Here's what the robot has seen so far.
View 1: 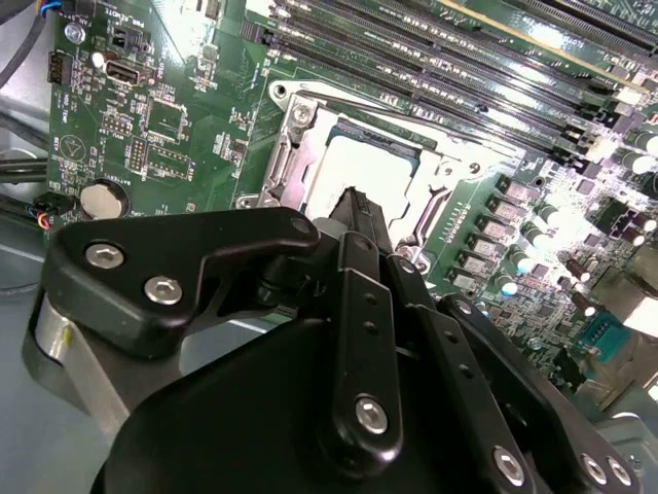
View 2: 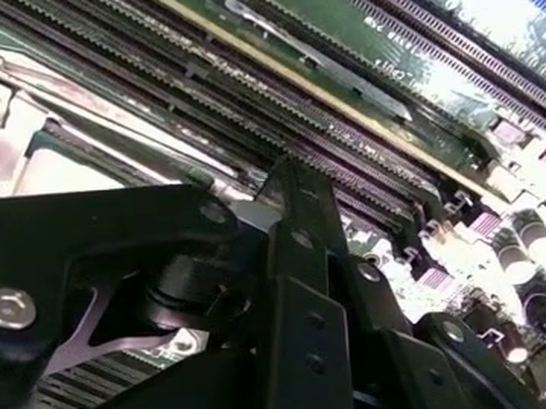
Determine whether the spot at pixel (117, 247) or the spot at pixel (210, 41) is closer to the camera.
the spot at pixel (117, 247)
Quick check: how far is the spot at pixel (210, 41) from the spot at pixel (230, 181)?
4.0 centimetres
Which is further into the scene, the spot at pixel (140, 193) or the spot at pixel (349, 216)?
the spot at pixel (349, 216)
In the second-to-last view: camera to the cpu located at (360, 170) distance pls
18.4 centimetres
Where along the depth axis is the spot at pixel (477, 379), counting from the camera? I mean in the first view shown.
8.5 centimetres
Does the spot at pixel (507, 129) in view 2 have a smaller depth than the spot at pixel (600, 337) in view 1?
yep
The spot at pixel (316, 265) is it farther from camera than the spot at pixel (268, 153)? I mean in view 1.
nope
